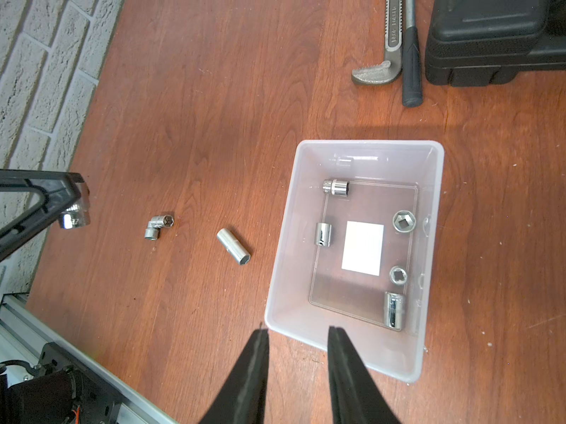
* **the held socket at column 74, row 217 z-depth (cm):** 15
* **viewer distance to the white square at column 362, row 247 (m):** 0.23
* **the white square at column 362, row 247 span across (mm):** 36
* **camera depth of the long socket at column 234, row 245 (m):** 0.28
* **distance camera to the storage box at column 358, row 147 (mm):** 188
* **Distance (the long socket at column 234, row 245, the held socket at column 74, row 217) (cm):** 15
